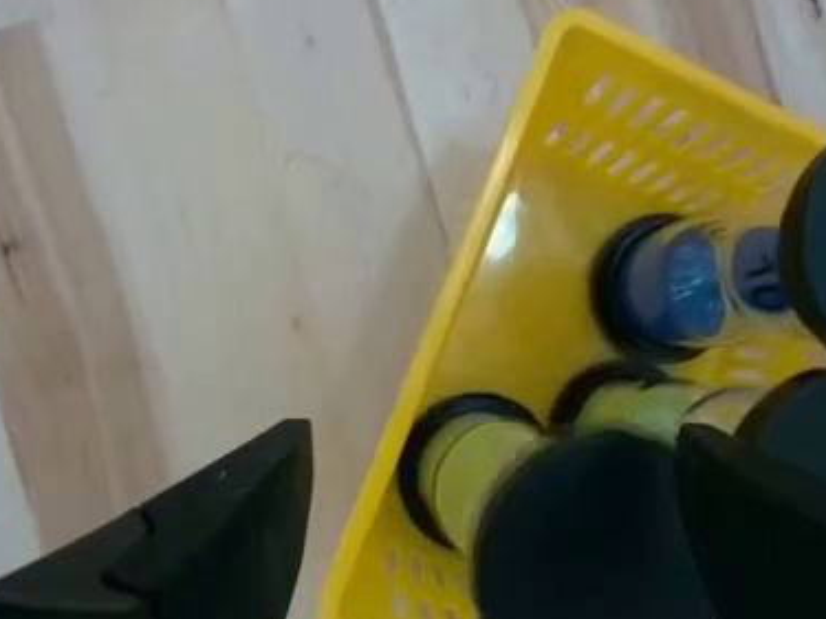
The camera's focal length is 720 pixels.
What translation, sideways and vertical only, points the jaws at the yellow basket at (538, 216)? Roughly is fine. Say it as you would aloud.
Right two centimetres, up one centimetre.
Robot self-check: advance 7 centimetres in gripper direction; still short of the yellow basket at (538, 216)?
Yes.
